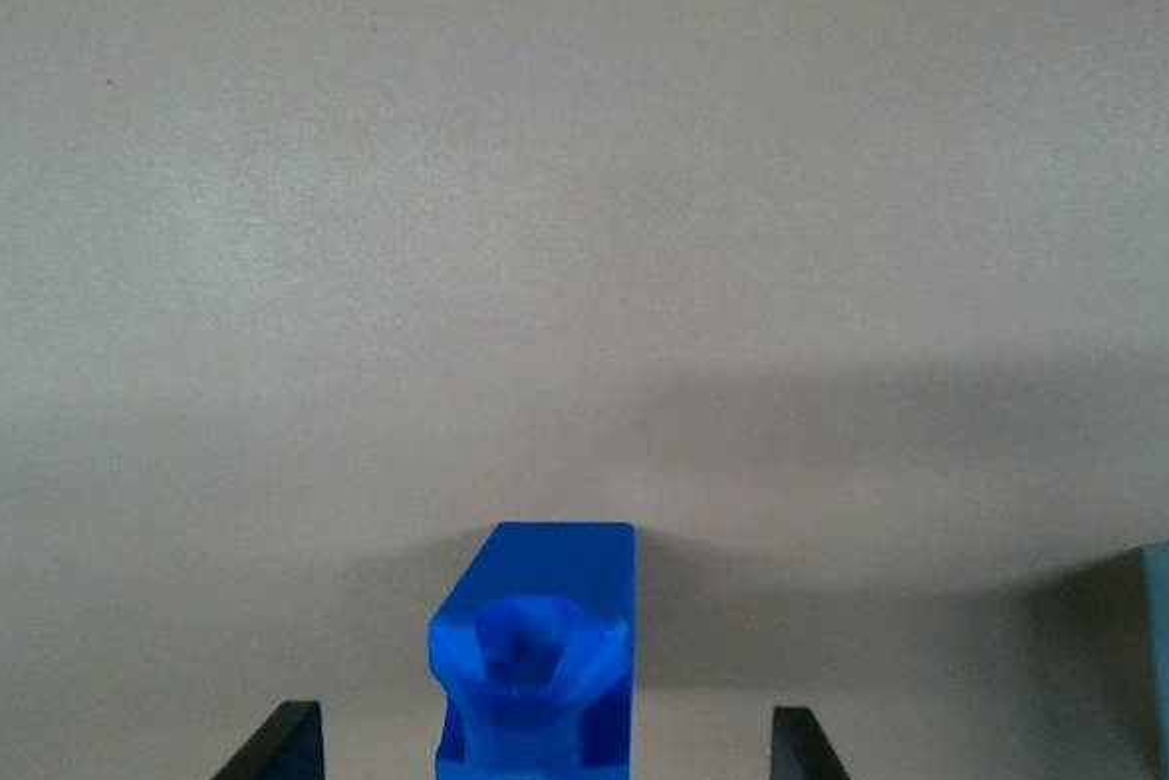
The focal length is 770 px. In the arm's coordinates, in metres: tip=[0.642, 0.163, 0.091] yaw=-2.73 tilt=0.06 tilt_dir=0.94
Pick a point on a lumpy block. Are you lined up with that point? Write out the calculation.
Lumpy block: at (536, 671)
Spot straight below the gripper: (566, 679)
Gap right in the picture ≈ -0.006 m
Gap up in the picture ≈ 0.001 m
Picture right, in the arm's axes = (cos(yaw), sin(yaw)) = (cos(-2.73), sin(-2.73)) = (-0.916, -0.400)
Picture up, in the arm's axes = (-sin(yaw), cos(yaw)) = (0.400, -0.916)
Move = gap right * picture right + gap up * picture up = -0.006 * (-0.916, -0.400) + 0.001 * (0.400, -0.916) = (0.006, 0.001) m
Goal = tip + move = (0.642, 0.163) + (0.006, 0.001) = (0.648, 0.164) m
Distance to move = sqrt(0.006^2 + 0.001^2) = 0.006 m
Lined up (within 0.02 m)? 0.006 < 0.02, so yes
